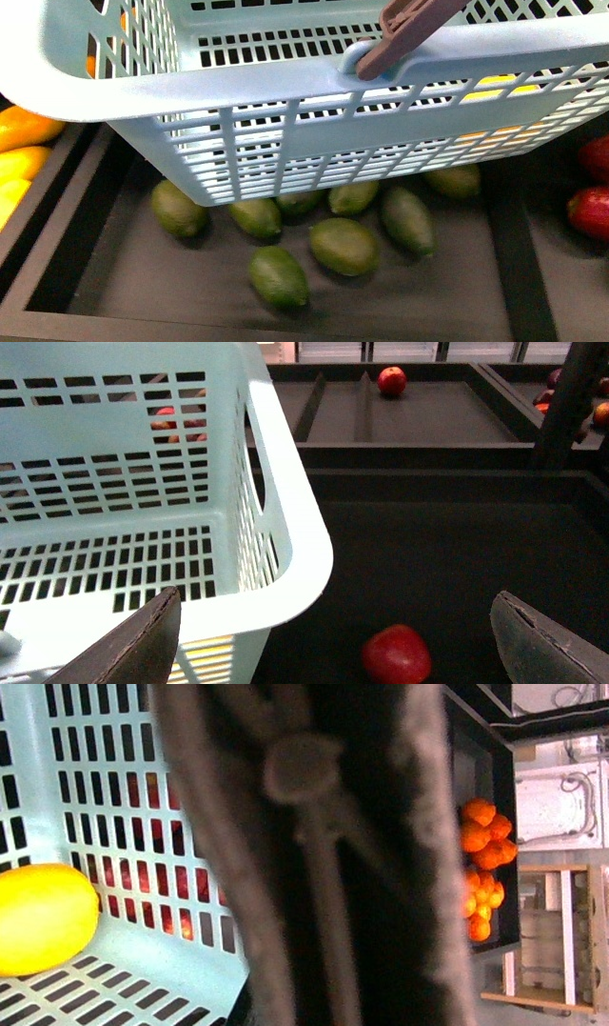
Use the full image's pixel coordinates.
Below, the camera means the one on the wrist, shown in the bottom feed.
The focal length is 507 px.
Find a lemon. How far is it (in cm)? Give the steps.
Pixel: (25, 919)
Opposite edges: (11, 870), (39, 972)
Size in pixels = sqrt((39 - 11)^2 + (972 - 870)^2) = 106 px
True size: about 6.6 cm
Distance from the camera = focal length * true size / size in pixels = 507 * 6.6 / 106 = 31.6 cm
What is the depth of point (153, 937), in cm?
32.9
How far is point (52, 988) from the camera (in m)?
0.306
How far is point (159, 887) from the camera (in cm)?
31.8
